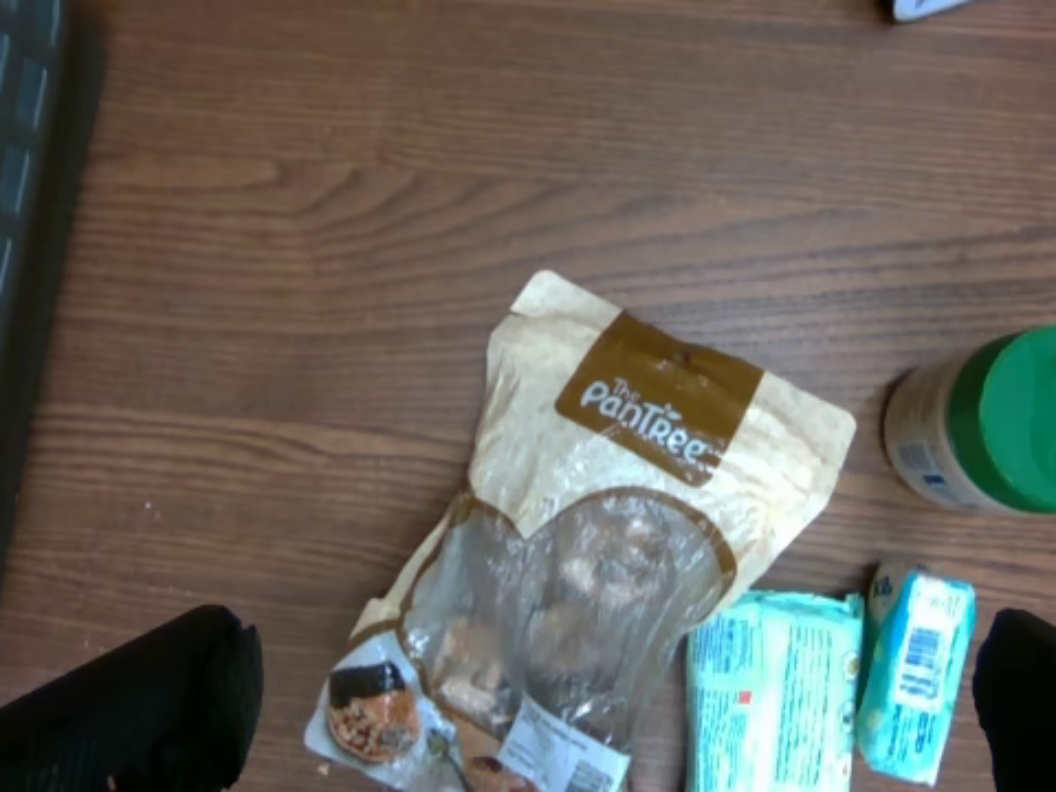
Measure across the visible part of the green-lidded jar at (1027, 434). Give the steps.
True size ≈ 6.2 cm
Opposite edges: (1027, 331), (1027, 511)
Size in pixels = 511 − 331 = 180 px
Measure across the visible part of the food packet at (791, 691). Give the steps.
True size ≈ 6.6 cm
Opposite edges: (689, 691), (856, 691)
Size in pixels = 856 − 689 = 167 px
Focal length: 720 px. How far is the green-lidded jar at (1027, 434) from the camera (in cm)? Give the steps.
Distance = focal length × true size / size in pixels = 720 × 6.2 / 180 = 24.8 cm
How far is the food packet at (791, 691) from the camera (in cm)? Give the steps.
Distance = focal length × true size / size in pixels = 720 × 6.6 / 167 = 28.5 cm
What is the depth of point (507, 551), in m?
0.28
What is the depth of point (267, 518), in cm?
31.9
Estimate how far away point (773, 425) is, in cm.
29.5
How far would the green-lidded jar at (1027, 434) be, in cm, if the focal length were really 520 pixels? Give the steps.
Distance = focal length × true size / size in pixels = 520 × 6.2 / 180 = 17.9 cm
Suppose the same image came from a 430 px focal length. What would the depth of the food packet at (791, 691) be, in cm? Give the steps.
Distance = focal length × true size / size in pixels = 430 × 6.6 / 167 = 17.0 cm
